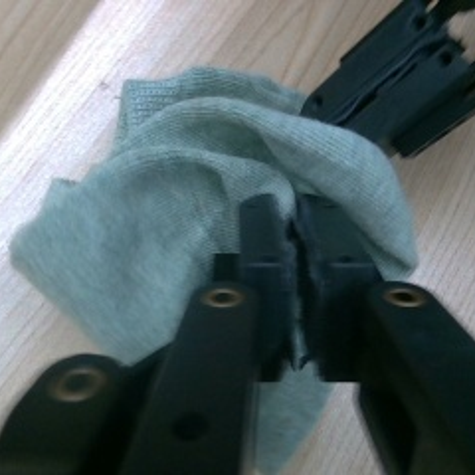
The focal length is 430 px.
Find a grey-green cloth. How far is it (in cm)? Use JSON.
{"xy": [125, 234], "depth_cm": 9.8}
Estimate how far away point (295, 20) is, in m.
0.138
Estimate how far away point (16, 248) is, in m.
0.086
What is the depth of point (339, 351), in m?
0.077
